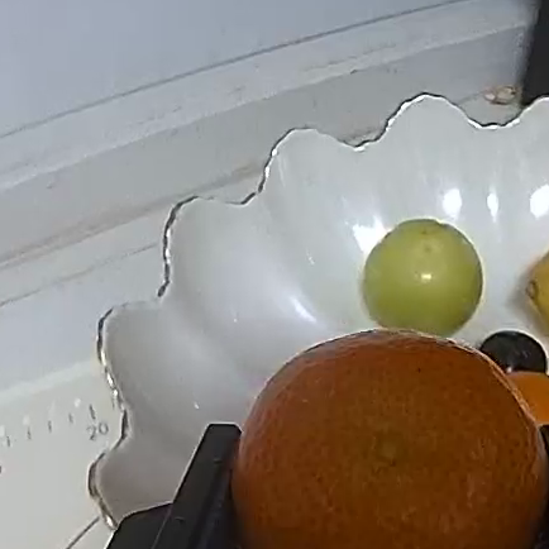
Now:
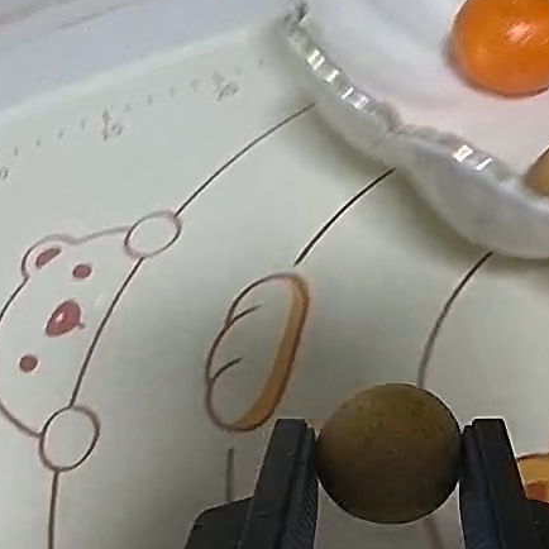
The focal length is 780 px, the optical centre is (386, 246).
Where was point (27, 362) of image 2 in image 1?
out of view
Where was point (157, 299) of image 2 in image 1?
out of view
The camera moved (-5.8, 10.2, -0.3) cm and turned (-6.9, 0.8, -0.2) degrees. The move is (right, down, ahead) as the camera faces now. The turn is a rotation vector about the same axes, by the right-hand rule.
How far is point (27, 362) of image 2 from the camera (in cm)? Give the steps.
In image 1: out of view, so can't triangulate
Estimated depth ≈ 22.0 cm
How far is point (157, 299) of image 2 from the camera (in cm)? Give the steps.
In image 1: out of view, so can't triangulate
Estimated depth ≈ 23.8 cm
